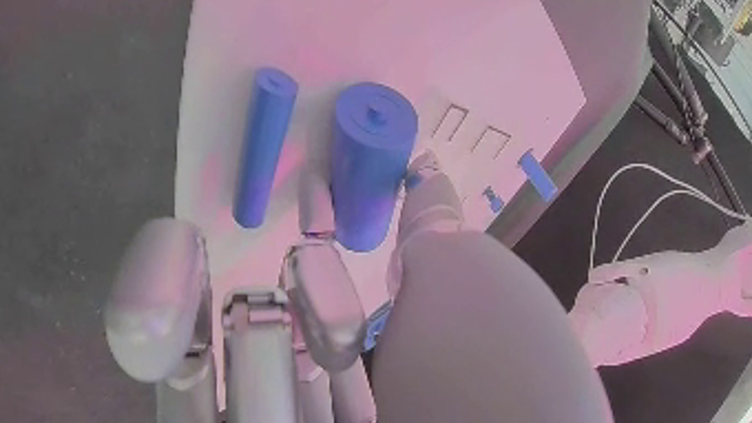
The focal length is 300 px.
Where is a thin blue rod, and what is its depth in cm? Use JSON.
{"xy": [264, 147], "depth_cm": 9.5}
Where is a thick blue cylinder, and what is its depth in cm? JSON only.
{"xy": [370, 160], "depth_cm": 10.4}
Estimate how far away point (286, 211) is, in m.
0.142
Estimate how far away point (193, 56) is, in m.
0.069
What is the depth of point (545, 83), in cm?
20.7
